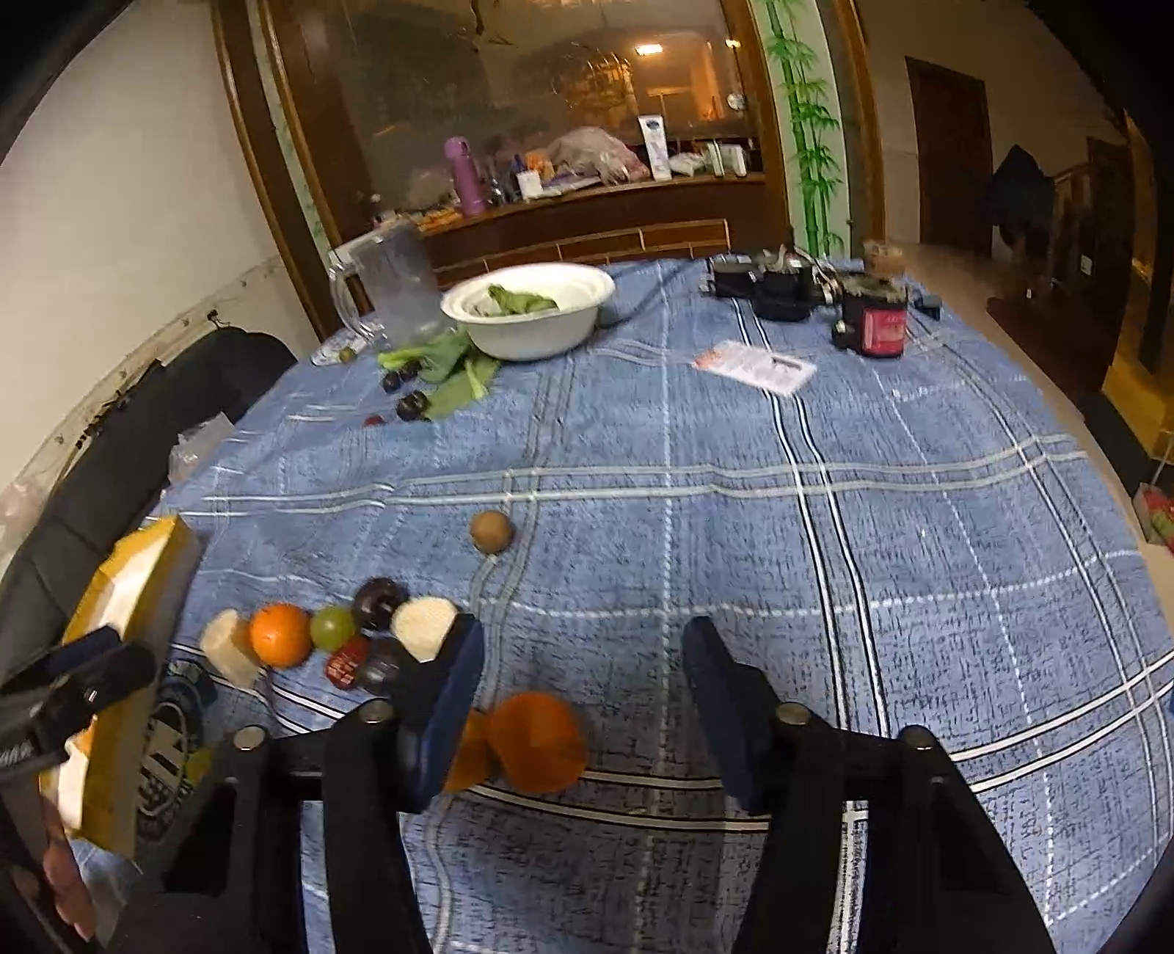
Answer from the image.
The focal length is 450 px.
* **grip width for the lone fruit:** 22 millimetres
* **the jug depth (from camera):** 405 millimetres
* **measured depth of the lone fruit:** 214 millimetres
